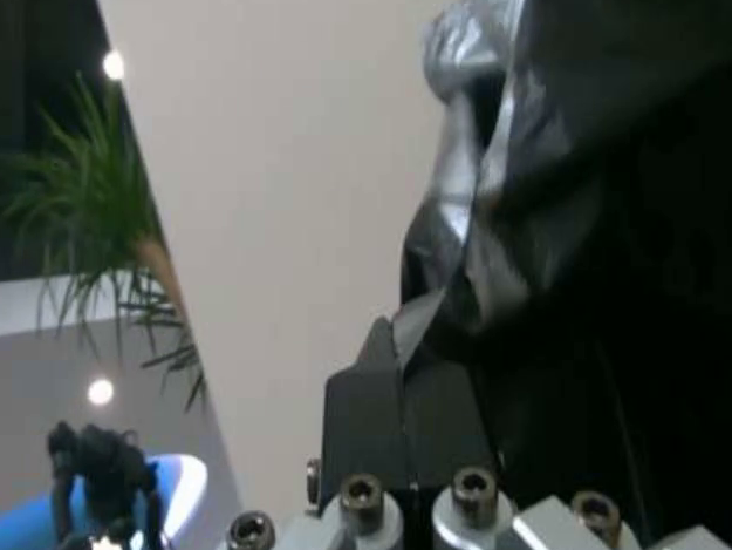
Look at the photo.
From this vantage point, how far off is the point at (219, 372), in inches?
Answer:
29.1 inches
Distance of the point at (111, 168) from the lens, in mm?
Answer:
1360 millimetres
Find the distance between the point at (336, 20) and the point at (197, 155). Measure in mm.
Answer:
359 millimetres
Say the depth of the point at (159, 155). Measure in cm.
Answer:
89.1 centimetres
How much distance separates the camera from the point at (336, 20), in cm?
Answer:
48.2 centimetres
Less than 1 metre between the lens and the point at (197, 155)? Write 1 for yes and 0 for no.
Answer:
1
